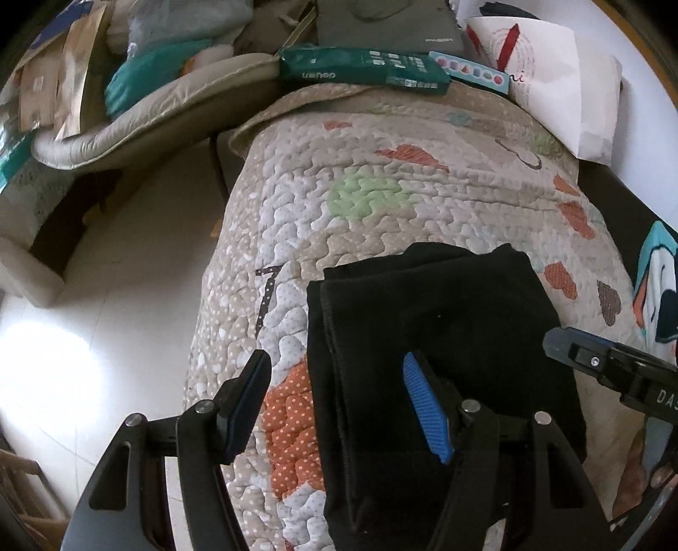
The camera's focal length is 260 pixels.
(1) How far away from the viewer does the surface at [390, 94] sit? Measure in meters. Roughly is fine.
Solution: 0.40 m
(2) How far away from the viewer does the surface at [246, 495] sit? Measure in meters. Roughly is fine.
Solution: 0.12 m
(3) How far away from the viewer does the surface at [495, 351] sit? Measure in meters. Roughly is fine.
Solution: 0.13 m
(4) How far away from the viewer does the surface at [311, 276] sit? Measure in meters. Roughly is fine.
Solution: 0.21 m
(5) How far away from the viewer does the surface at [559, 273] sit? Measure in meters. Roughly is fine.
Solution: 0.24 m
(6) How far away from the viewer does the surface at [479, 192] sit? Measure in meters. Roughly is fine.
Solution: 0.29 m
